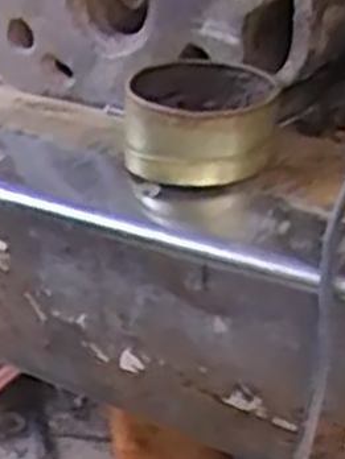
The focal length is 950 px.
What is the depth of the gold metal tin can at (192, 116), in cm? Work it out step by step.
Opposite edges: (123, 124), (276, 124)
Physical size ≈ 6.7 cm
Size in pixels = 276 − 123 = 153 px
Distance = focal length × physical size / size in pixels = 950 × 6.7 / 153 = 41.6 cm
